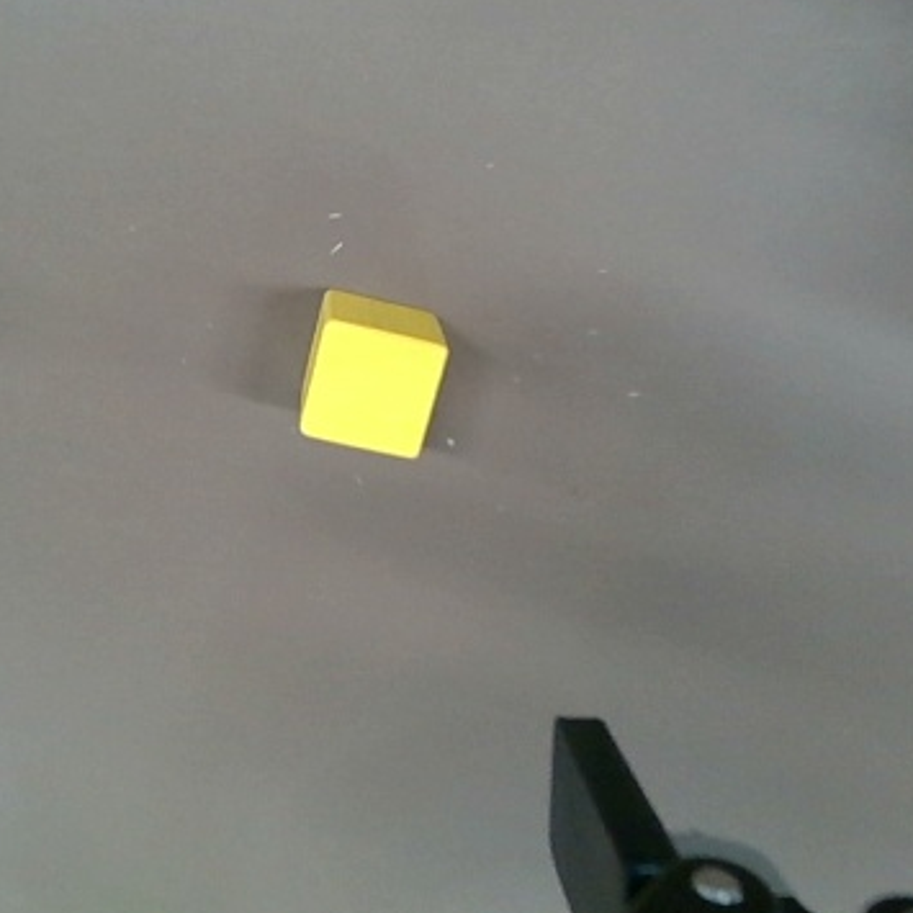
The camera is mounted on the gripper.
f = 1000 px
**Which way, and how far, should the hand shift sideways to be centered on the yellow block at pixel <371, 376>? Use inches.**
Right: 1.1 inches

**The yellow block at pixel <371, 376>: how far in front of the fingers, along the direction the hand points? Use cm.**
23.1 centimetres

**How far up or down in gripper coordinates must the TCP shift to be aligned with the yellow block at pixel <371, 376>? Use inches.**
Up: 1.4 inches

